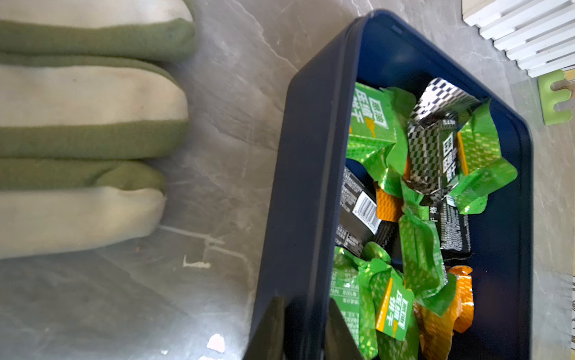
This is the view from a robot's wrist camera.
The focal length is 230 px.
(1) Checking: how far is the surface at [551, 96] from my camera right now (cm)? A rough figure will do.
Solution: Close to 33 cm.
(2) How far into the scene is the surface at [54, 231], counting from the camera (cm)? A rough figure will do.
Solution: I'd say 9 cm.
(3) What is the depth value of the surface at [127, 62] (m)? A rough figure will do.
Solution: I'd say 0.10 m.
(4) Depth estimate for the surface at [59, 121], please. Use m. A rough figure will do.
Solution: The camera is 0.09 m from the surface at [59, 121].
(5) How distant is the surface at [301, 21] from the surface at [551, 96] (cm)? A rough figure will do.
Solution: Best guess: 44 cm.
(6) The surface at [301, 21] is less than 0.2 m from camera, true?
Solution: Yes.
